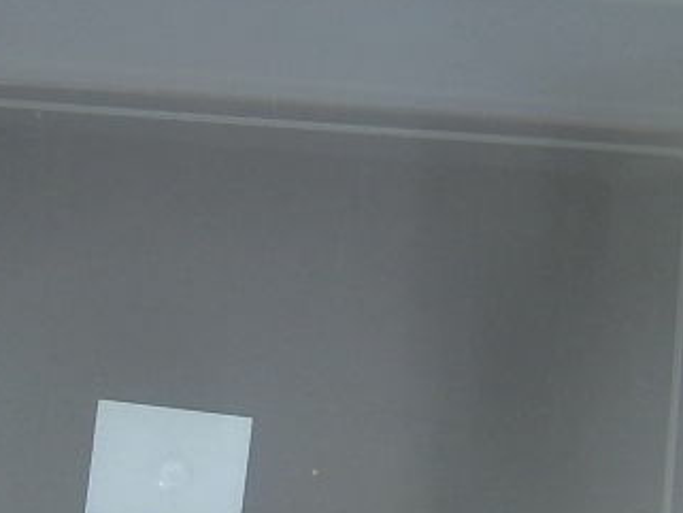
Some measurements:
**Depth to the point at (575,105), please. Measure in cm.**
Depth: 29.5 centimeters.

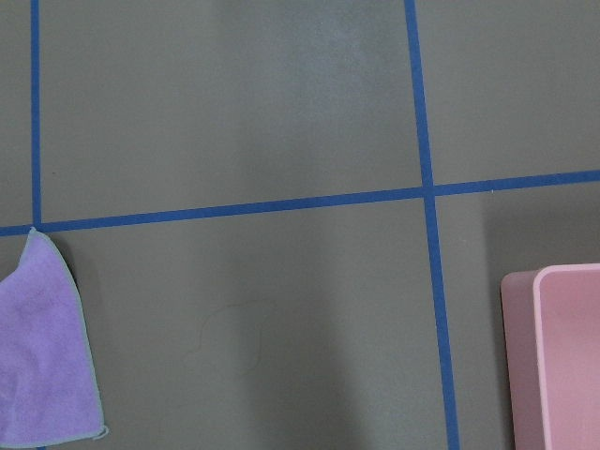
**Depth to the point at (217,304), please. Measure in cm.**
Depth: 42.7 centimeters.

